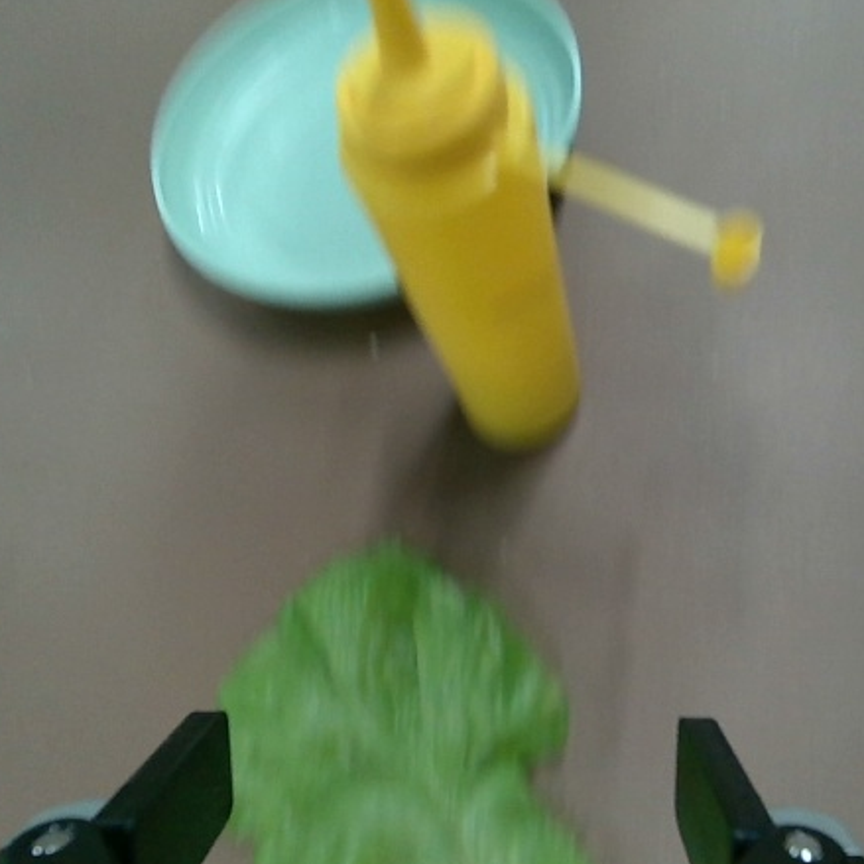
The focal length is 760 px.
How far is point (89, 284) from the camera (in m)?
0.36
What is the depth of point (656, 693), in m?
0.25
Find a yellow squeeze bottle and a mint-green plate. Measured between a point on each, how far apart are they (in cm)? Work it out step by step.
Yellow squeeze bottle: pixel (437, 132), depth ≈ 15.9 cm
Mint-green plate: pixel (254, 197), depth ≈ 35.2 cm
Gap across the image ≈ 11.6 cm
Depth gap = 35.2 - 15.9 = 19.3 cm
Straight-line distance = √(gap across the image² + depth gap²) = √(11.6² + 19.3²) = 22.5 cm
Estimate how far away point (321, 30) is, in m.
0.38
